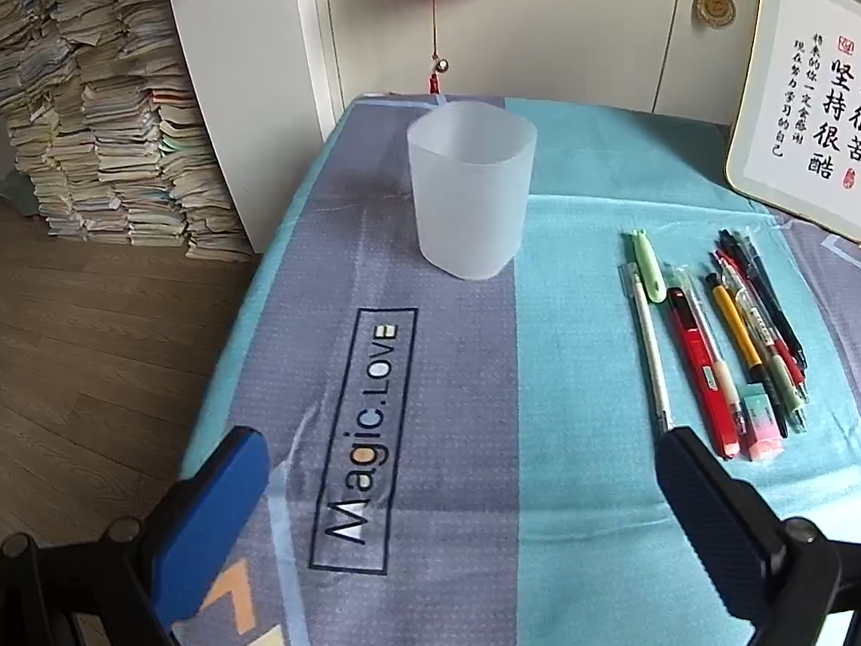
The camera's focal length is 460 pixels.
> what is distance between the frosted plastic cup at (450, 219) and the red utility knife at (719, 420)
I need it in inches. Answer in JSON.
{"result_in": 8.0}
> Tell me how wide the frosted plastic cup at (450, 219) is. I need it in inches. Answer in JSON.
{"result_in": 2.8}
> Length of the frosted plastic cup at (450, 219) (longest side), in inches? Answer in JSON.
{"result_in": 4.6}
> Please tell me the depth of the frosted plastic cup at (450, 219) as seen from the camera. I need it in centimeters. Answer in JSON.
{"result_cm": 27.7}
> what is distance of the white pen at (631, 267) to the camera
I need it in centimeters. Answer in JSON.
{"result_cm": 31.9}
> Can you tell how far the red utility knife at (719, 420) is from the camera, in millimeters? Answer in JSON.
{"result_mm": 238}
